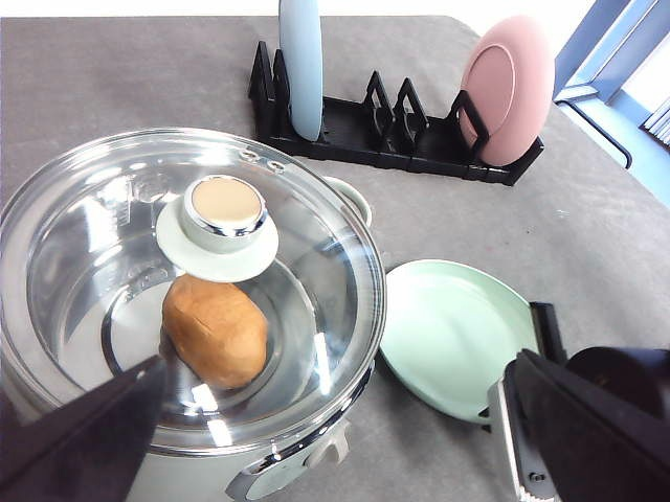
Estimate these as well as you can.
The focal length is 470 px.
A string stretched from pixel 344,83 to pixel 400,355 would measure 47.9 cm.
A string stretched from pixel 222,25 to pixel 238,333 would measure 60.0 cm.
A string stretched from pixel 287,16 to pixel 543,342 would measure 38.8 cm.
